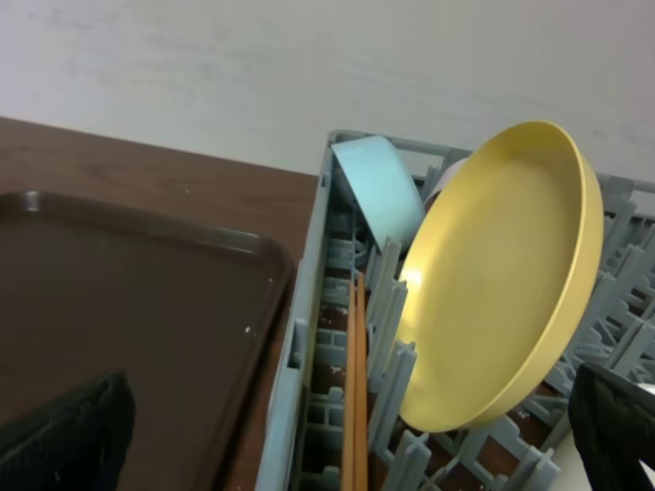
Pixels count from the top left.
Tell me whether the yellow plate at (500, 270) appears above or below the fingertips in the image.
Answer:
Above.
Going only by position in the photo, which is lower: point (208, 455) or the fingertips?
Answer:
Point (208, 455).
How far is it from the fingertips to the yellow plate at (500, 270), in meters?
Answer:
Approximately 0.193m.
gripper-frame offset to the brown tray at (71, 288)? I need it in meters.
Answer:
Left: 0.213m; down: 0.103m; forward: 0.225m.
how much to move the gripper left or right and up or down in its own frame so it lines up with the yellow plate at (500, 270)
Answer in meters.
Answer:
Right: 0.092m; down: 0.052m.
